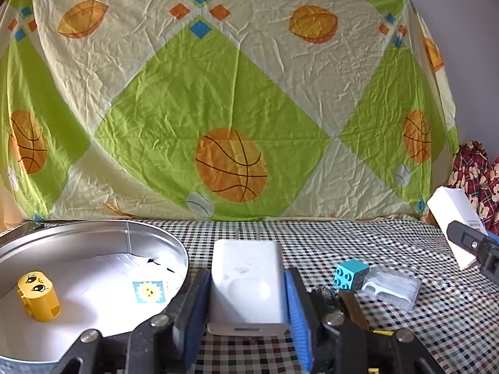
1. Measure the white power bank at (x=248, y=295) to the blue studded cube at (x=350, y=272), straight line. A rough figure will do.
Roughly 22 cm in a straight line.
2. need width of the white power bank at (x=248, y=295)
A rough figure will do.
About 3 cm across.
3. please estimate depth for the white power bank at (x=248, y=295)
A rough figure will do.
Roughly 11 cm.
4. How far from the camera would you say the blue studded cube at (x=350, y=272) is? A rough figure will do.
28 cm.
